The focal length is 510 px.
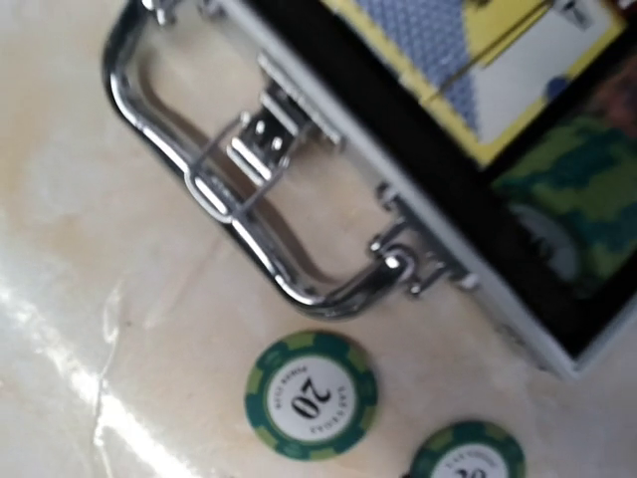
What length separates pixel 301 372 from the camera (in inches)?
5.89

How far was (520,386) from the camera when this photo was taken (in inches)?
6.06

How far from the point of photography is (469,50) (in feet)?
0.41

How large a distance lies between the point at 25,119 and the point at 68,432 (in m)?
0.10

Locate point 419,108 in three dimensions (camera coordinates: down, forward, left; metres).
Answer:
(-0.033, 0.125, -0.027)

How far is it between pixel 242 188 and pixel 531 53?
0.09m

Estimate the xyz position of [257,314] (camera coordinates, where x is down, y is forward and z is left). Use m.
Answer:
(0.022, 0.149, 0.017)

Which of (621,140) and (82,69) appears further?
(82,69)

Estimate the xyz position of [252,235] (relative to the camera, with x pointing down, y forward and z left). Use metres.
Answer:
(-0.001, 0.138, 0.017)

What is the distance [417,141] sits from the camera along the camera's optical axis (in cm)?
12.0

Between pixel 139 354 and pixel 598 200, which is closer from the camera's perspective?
pixel 598 200

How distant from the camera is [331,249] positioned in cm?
15.0

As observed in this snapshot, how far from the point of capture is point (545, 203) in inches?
4.42

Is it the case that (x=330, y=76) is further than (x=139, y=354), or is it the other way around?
(x=139, y=354)

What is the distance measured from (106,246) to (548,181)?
0.406ft

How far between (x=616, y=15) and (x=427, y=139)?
0.247ft

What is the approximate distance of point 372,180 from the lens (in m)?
0.13

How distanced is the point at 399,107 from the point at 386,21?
0.02m

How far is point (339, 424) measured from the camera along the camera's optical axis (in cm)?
15.1

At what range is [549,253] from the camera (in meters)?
0.12

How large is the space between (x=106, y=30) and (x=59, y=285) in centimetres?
8.1
